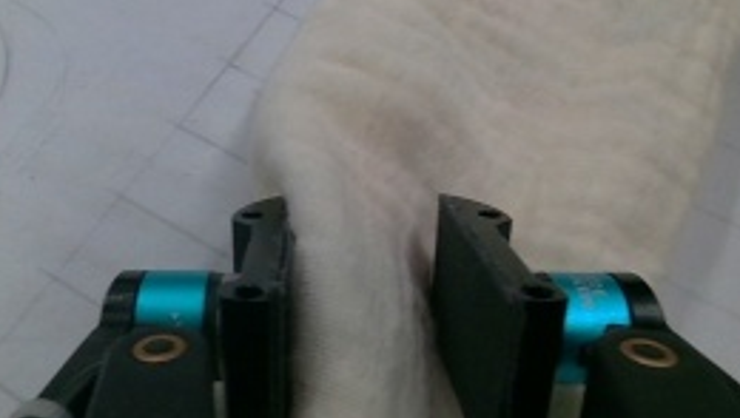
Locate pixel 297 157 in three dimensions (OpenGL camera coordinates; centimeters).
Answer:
(-1.1, 0.8, -9.3)

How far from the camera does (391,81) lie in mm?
106

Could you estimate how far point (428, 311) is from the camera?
0.10 meters

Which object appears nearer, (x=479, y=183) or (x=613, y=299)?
(x=613, y=299)

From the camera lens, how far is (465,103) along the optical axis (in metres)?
0.11

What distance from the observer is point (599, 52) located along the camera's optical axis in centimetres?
12.7

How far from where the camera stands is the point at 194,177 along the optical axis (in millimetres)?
121

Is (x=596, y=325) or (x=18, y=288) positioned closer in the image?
(x=596, y=325)

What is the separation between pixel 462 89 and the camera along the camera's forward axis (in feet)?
0.38

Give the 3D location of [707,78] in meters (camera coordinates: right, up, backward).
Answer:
(0.064, 0.025, -0.125)

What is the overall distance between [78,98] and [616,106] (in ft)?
0.35

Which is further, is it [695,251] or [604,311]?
[695,251]

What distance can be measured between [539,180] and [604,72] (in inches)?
1.18

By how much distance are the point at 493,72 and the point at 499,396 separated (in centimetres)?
6.8

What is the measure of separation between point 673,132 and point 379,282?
6.3cm

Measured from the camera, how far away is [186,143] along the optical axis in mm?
125

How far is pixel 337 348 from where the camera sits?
82 millimetres
